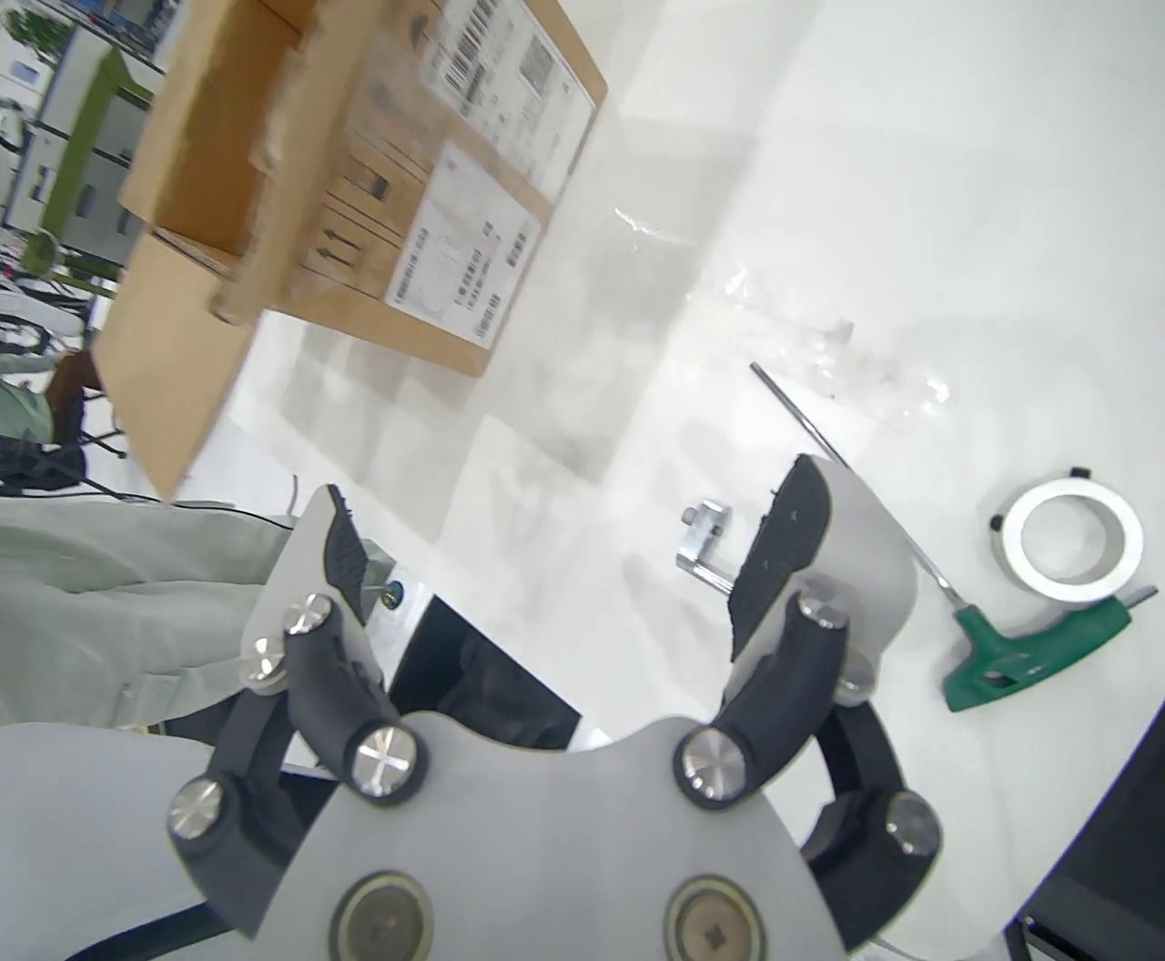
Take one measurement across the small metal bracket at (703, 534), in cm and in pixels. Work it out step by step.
Real size ≈ 4.7 cm
Edge pixels: (702, 501), (705, 582)
Apparent size = √((705 − 702)² + (582 − 501)²) = 81 px
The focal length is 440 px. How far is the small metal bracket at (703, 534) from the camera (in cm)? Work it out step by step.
Depth = focal length × real size / apparent size = 440 × 4.7 / 81 = 25.5 cm
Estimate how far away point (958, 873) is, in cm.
17.2
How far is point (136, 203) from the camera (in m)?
0.389
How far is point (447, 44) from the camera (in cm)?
21.1
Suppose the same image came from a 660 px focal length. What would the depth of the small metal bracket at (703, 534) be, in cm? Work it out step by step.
Depth = focal length × real size / apparent size = 660 × 4.7 / 81 = 38.3 cm
